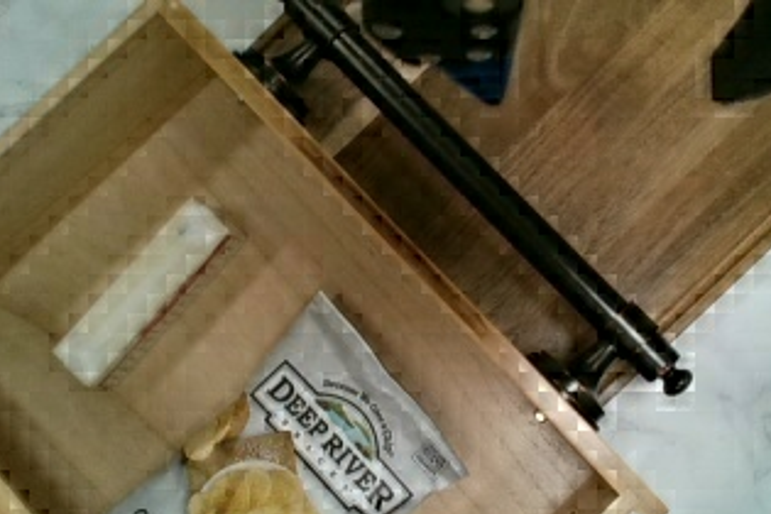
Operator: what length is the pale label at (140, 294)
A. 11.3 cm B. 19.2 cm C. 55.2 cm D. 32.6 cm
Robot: A
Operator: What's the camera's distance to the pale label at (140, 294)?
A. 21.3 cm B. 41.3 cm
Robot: B
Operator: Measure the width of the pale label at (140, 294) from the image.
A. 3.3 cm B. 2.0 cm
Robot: A
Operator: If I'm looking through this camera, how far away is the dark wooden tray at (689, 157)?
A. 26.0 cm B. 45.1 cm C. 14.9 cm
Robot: B
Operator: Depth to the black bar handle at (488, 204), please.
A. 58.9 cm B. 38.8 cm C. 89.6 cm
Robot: B
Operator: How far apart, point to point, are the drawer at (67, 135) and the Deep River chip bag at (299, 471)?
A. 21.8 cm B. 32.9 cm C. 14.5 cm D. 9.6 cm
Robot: A
